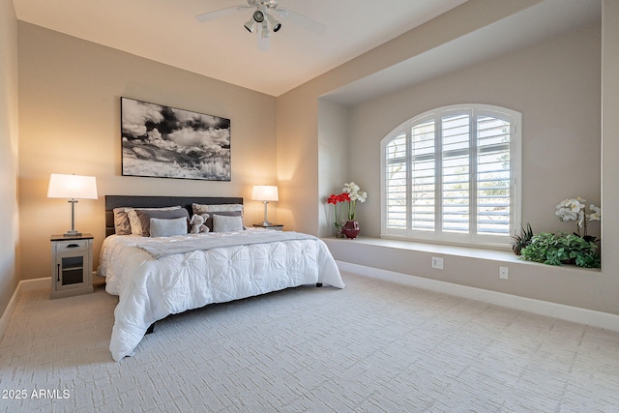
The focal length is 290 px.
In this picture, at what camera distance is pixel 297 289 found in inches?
137

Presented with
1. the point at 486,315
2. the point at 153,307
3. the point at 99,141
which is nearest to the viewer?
the point at 153,307

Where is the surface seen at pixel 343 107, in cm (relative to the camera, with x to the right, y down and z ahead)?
(61, -175, 516)

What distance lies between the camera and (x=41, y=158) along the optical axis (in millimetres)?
3434

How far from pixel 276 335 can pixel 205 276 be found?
802mm

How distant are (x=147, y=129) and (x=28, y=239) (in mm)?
1911

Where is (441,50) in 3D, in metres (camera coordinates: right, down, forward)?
(1.49, -1.76, 3.29)

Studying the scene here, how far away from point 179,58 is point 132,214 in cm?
228

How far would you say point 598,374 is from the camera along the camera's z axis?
175 cm

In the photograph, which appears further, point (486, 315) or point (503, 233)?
point (503, 233)

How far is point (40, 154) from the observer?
3424 millimetres

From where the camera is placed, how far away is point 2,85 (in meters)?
2.44

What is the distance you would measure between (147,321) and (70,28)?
3.62 meters

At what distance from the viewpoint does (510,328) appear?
2.42 meters

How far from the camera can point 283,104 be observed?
547cm

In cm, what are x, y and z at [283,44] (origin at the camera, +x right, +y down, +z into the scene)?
(-33, -211, 379)

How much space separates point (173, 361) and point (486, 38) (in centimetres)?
407

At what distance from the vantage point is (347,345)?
2.11 meters

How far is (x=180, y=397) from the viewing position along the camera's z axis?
1551 mm

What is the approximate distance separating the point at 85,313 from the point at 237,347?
1.67 meters

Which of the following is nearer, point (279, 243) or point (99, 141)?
point (279, 243)

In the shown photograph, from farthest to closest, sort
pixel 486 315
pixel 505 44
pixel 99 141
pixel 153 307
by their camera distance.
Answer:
pixel 99 141 → pixel 505 44 → pixel 486 315 → pixel 153 307

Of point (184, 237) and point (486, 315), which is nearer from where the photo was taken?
point (486, 315)
